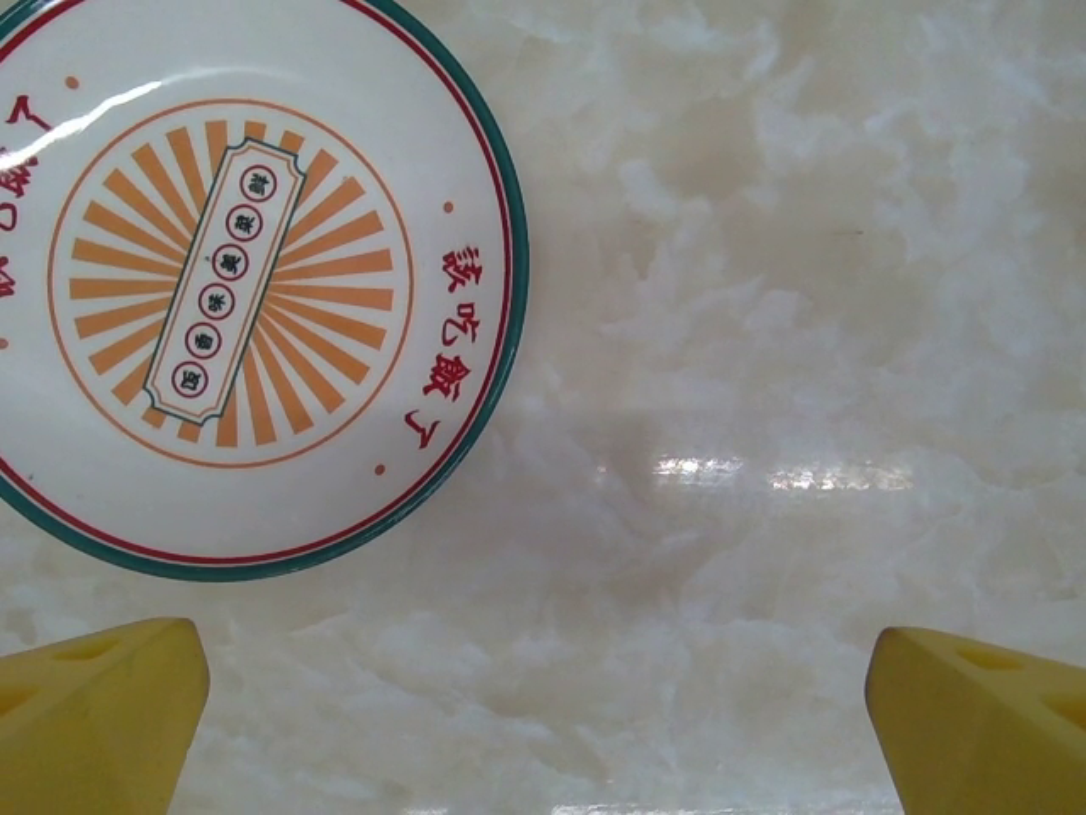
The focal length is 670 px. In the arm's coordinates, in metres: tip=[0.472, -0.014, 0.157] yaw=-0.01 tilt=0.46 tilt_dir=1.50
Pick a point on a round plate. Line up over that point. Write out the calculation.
Round plate: pixel (265, 230)
Where the gripper would land: (523, 514)
Error right in the picture ≈ -0.090 m
Error up in the picture ≈ 0.098 m
Picture right, in the arm's axes = (cos(yaw), sin(yaw)) = (cos(-0.01), sin(-0.01)) = (1.000, -0.010)
Picture up, in the arm's axes = (-sin(yaw), cos(yaw)) = (0.010, 1.000)
Move = error right × picture right + error up × picture up = -0.090 × (1.000, -0.010) + 0.098 × (0.010, 1.000) = (-0.089, 0.099) m
New position = tip + move = (0.472, -0.014) + (-0.089, 0.099) = (0.383, 0.085) m
Distance to move = √((-0.089)² + 0.099²) = 0.133 m
Lined up before moving (within 0.02 m)? 0.133 ≥ 0.02, so no
